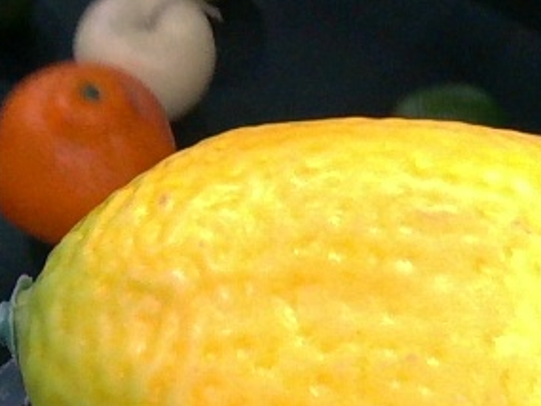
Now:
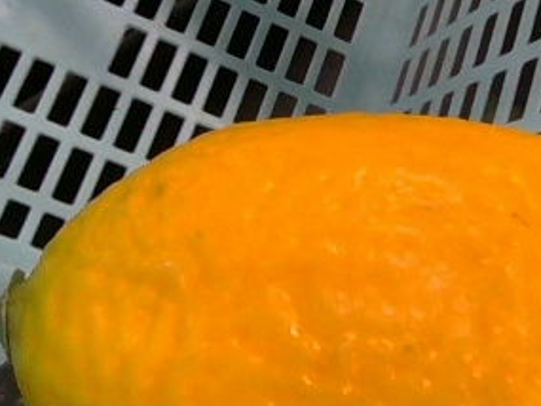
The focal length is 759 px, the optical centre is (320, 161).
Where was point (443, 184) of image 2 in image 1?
moved
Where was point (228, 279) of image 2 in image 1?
moved
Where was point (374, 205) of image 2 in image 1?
moved
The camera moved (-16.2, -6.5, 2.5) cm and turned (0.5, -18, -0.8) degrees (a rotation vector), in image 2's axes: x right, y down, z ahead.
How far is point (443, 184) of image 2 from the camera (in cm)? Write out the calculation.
In image 1: it moved, so can't triangulate
Estimated depth ~ 7.2 cm
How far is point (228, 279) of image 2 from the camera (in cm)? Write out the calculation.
In image 1: it moved, so can't triangulate
Estimated depth ~ 6.7 cm
